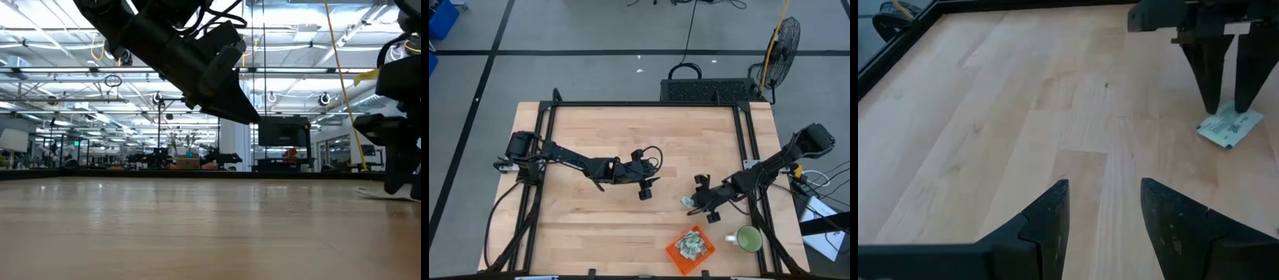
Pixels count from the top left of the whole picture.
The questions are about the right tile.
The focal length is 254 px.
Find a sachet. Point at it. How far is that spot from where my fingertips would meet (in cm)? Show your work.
Where the fingertips would meet: at (1103, 186), depth ~ 11.0 cm
Sachet: at (1230, 125), depth ~ 22.9 cm
Forward = object depth - fingertip depth = 22.9 - 11.0 = 11.9 cm
Right of the fingertips ~ 12.7 cm
Down from the fingertips ~ -3.5 cm
Total distance = sqrt(forward**2 + right**2 + down**2) = sqrt(11.9**2 + 12.7**2 + (-3.5)**2) = 17.8 cm
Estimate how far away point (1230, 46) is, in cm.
30.1
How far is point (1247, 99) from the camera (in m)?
0.23
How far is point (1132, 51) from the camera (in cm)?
32.3
